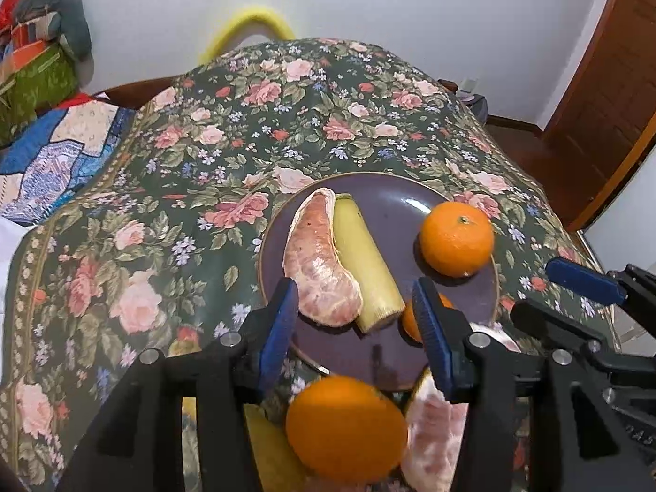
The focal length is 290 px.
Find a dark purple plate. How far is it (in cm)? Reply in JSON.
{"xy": [394, 200], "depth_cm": 27.2}
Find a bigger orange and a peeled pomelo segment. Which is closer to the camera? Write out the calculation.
Bigger orange: at (455, 238), depth ~ 21.0 cm
Peeled pomelo segment: at (433, 439), depth ~ 12.3 cm
Depths: 12.3 < 21.0
Closer to the camera: peeled pomelo segment
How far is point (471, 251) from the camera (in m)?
0.21
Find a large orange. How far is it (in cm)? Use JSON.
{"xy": [346, 429], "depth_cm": 10.3}
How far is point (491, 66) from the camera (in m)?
1.50
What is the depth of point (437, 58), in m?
1.42
